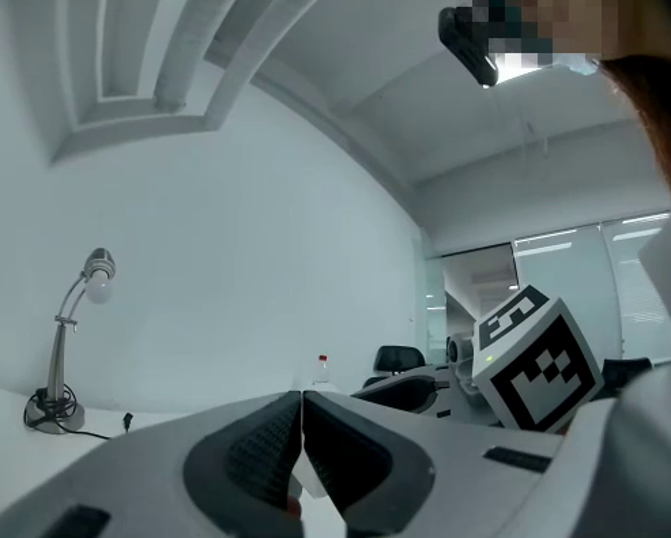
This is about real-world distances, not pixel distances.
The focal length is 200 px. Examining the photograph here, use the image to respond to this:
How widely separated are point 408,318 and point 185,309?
5.357 ft

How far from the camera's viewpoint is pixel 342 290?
3.655ft

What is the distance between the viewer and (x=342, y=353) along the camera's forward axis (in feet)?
3.38

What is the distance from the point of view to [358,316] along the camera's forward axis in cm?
118.5

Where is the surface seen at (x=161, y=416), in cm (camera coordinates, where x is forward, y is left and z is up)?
(36.6, 48.6, -41.7)

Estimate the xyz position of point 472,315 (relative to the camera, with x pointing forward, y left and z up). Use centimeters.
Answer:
(507.0, -372.3, -114.7)

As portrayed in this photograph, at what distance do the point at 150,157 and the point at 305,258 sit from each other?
0.76 metres

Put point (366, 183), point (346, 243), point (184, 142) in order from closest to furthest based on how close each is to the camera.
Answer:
point (184, 142) → point (346, 243) → point (366, 183)

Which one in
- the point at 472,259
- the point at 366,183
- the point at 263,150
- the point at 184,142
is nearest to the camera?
the point at 184,142

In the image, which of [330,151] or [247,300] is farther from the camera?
[330,151]

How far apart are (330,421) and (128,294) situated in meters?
0.69

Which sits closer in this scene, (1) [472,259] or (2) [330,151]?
(2) [330,151]

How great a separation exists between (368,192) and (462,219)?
1.65 meters

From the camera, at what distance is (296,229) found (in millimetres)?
955

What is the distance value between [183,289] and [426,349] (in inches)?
80.50

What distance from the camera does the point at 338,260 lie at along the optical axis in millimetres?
1138

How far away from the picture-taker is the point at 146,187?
49.7 centimetres

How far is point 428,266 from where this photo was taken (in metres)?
2.22

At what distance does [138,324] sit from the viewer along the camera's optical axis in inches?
16.46

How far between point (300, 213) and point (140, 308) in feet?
2.58

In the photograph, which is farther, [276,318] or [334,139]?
[334,139]

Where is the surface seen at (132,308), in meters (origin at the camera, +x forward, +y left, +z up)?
(0.416, 0.584, -0.102)

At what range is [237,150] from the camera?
0.79 m
